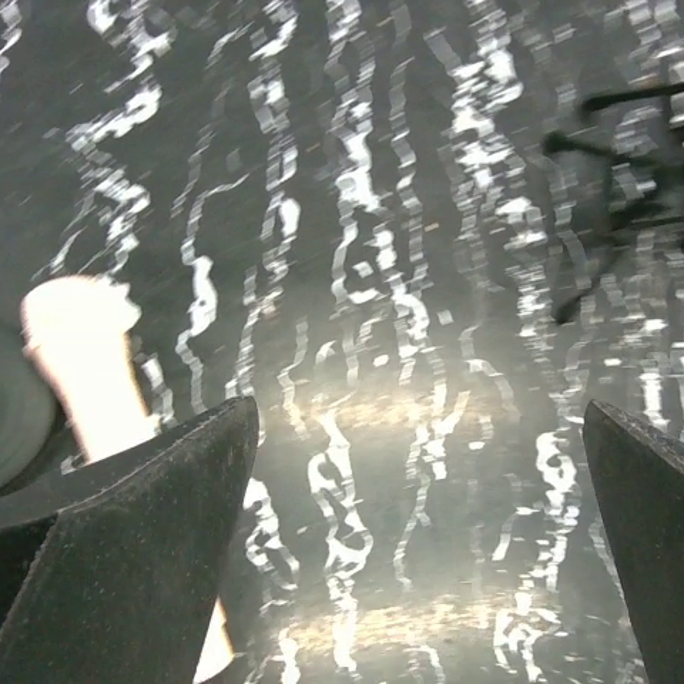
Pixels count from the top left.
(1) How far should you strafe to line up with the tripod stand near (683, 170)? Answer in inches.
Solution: 6.9 inches right, approximately.
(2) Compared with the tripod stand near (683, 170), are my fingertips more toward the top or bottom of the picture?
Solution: The fingertips are nearer the bottom of the picture than the tripod stand near (683, 170).
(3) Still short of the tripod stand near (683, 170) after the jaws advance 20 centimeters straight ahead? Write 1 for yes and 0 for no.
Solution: 1
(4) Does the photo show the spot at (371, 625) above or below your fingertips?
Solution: In the photo, the spot at (371, 625) is below the fingertips.
